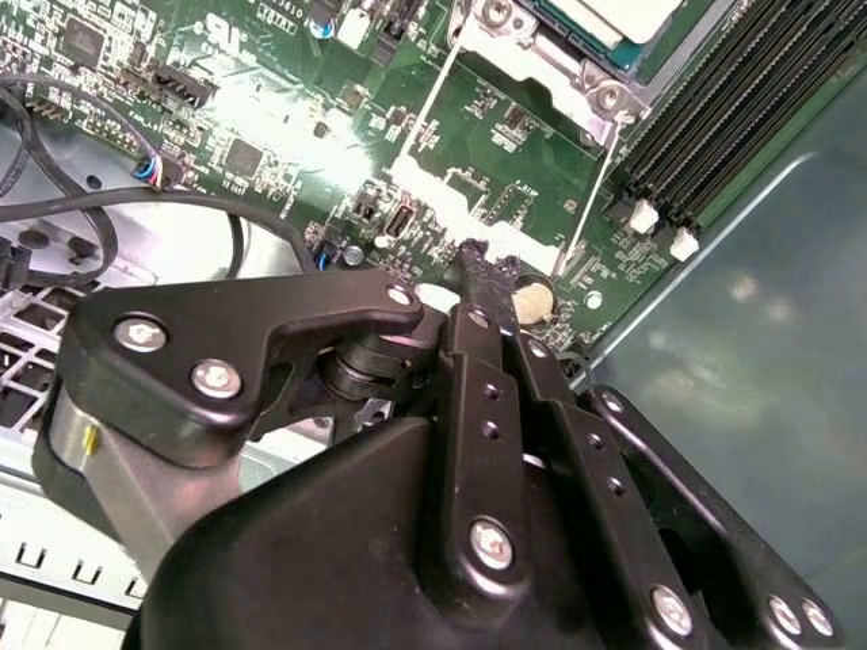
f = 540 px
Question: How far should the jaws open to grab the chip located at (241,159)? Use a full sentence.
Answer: The physical width of the chip located at (241,159) comes out to 12 mm.

